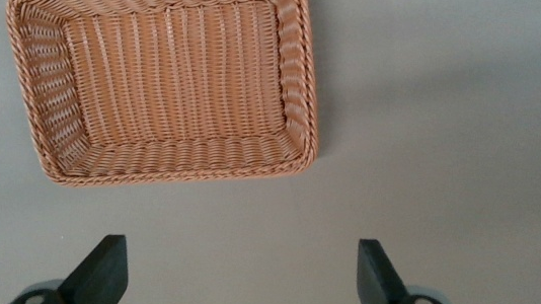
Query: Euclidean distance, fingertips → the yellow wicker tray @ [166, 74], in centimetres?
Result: roughly 38.3 centimetres
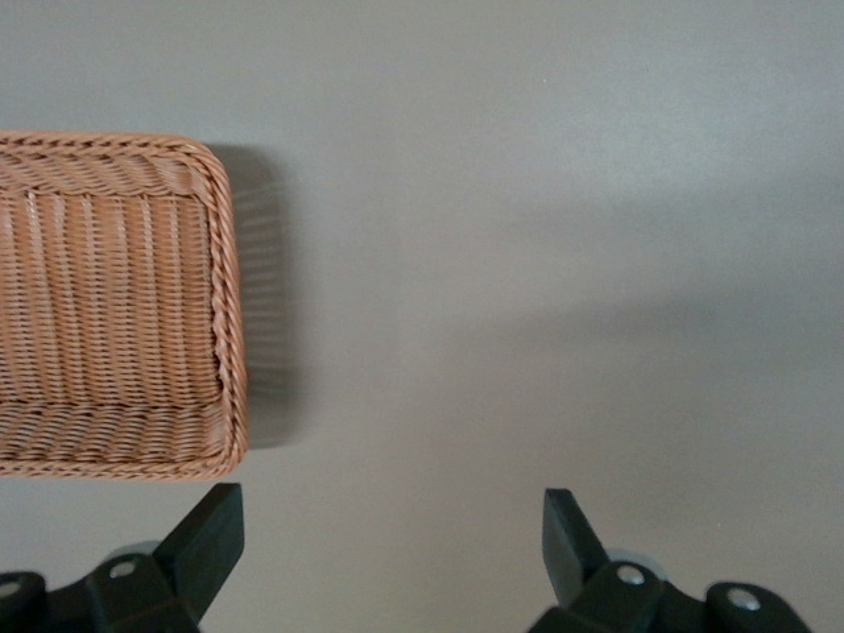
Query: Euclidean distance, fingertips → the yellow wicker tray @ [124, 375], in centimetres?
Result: roughly 35.1 centimetres
